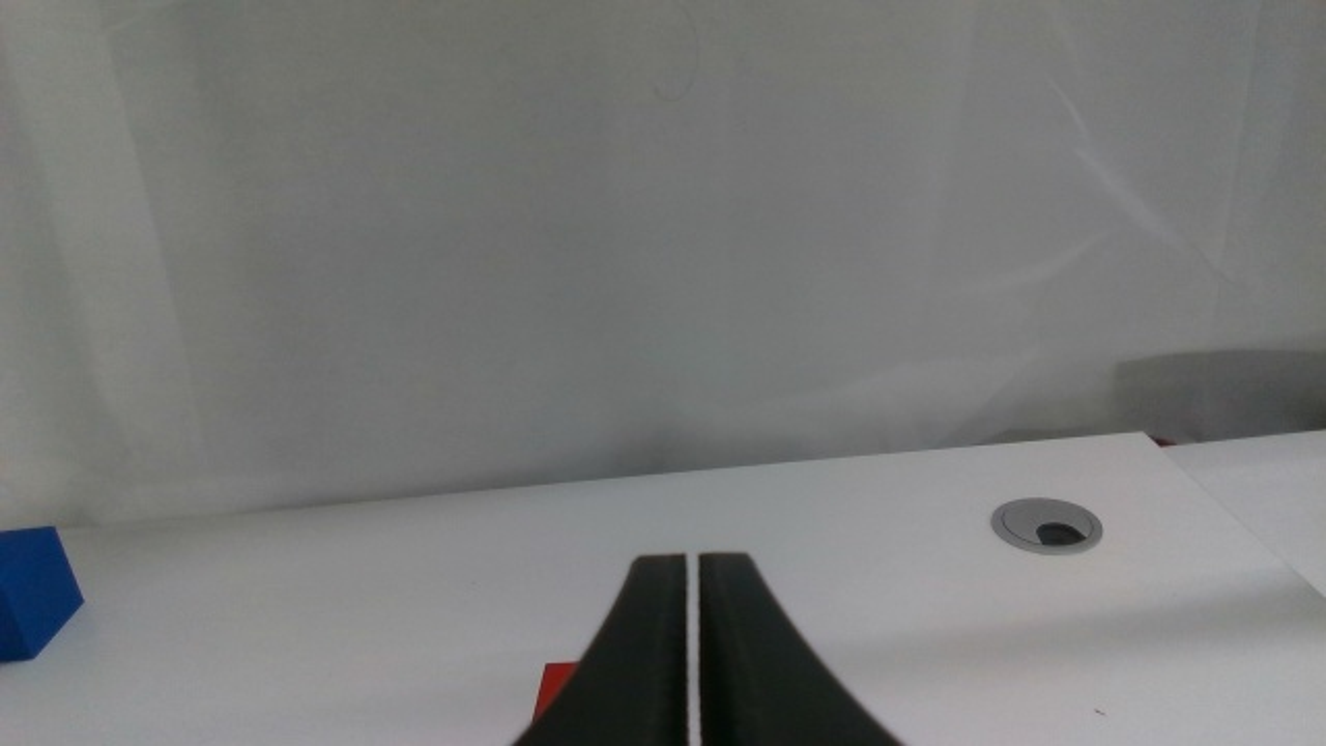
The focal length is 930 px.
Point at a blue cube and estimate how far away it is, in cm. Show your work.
Position in the image: (38, 587)
Endpoints: (41, 529), (41, 651)
Size in the image = 651 - 529 = 122 px
Physical size ≈ 6.5 cm
Depth = focal length · physical size / size in the image = 930 · 6.5 / 122 = 49.5 cm
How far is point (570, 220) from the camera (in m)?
0.558
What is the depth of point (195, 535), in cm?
59.7
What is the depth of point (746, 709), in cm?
8.1
